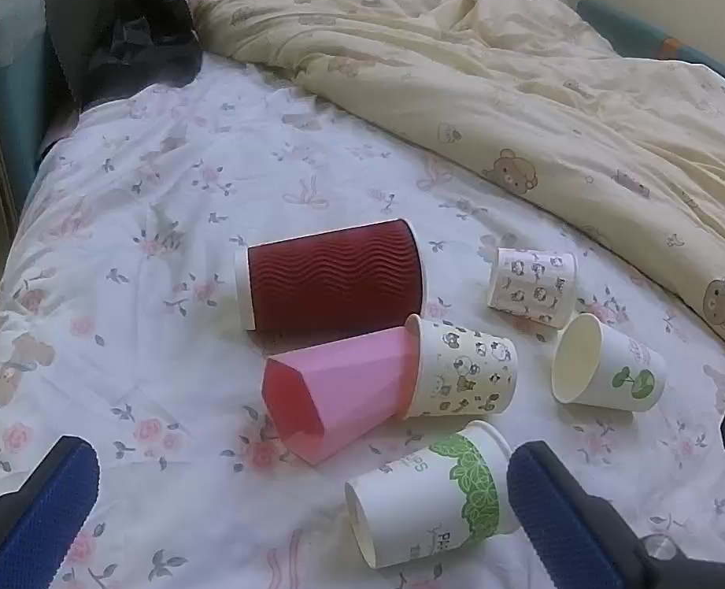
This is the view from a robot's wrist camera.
Operator: What's the camera's distance to pixel (x=164, y=205)? No need to be exact.
Robot: 44 cm.
Operator: Which one's further back, pixel (x=420, y=531) or pixel (x=16, y=142)?
Robot: Pixel (x=16, y=142).
Operator: Along the viewing direction, how far away is pixel (x=597, y=125)? No need to be exact.
Robot: 62 cm.
Operator: I want to know how far pixel (x=218, y=542) is from the camera. No need to be exact.
Robot: 23 cm.
Operator: Estimate depth: pixel (x=486, y=384). No need to be exact.
Robot: 30 cm.
Operator: What's the depth to pixel (x=421, y=105)? No need to be exact.
Robot: 60 cm.
Operator: Measure pixel (x=164, y=205) to pixel (x=597, y=125), straight line. No need to be exact.
Robot: 59 cm.
